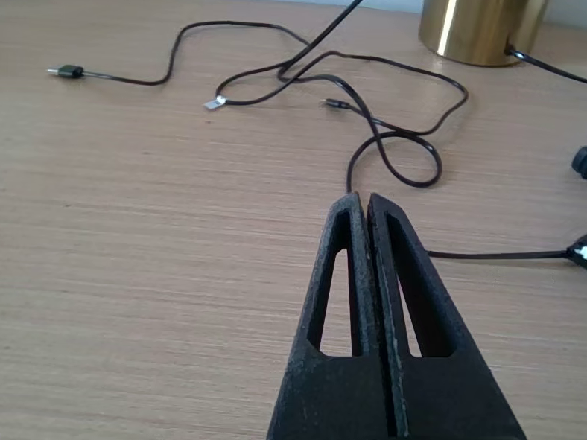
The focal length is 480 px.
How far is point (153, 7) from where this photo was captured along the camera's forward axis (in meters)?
0.59

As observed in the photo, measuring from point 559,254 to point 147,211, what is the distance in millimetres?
300

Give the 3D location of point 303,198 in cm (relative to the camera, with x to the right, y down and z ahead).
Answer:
(0.8, -1.6, 37.2)

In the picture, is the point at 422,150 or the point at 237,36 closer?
the point at 422,150

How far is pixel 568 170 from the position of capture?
409 mm

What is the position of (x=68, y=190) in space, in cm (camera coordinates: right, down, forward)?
(-16.8, -2.2, 37.2)

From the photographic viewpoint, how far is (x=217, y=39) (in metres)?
0.54

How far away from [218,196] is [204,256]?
58 mm

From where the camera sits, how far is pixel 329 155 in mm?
408

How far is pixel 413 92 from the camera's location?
0.48m

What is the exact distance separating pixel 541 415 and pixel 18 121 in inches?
17.92

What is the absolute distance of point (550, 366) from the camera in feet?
0.92

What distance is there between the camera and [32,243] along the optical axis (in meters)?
0.34

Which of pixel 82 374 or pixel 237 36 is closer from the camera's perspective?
pixel 82 374

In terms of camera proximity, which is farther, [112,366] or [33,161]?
[33,161]

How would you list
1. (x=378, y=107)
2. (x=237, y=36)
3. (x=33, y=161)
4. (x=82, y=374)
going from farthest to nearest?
(x=237, y=36) → (x=378, y=107) → (x=33, y=161) → (x=82, y=374)

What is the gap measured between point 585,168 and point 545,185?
0.04 meters

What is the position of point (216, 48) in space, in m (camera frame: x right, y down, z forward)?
(-0.083, -0.186, 0.529)

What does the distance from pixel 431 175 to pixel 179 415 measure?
0.874 ft

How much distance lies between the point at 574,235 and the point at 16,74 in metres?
0.52

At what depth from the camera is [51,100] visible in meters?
0.45

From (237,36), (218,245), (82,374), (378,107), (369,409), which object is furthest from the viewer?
(237,36)

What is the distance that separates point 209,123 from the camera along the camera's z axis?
0.43 m
